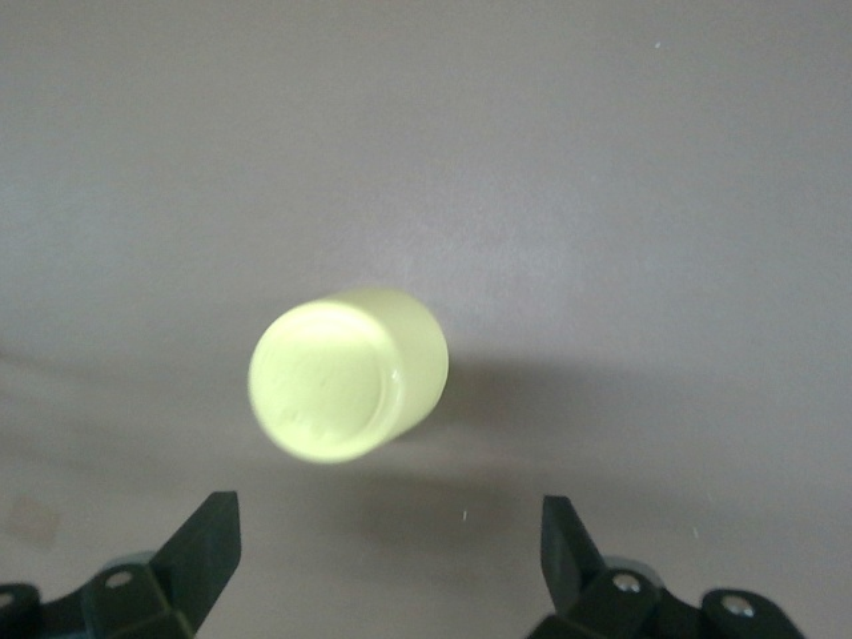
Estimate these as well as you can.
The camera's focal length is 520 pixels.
To get the tool pointing straight at the yellow cup, which way do I go and by how much in cm?
left: 2; up: 4
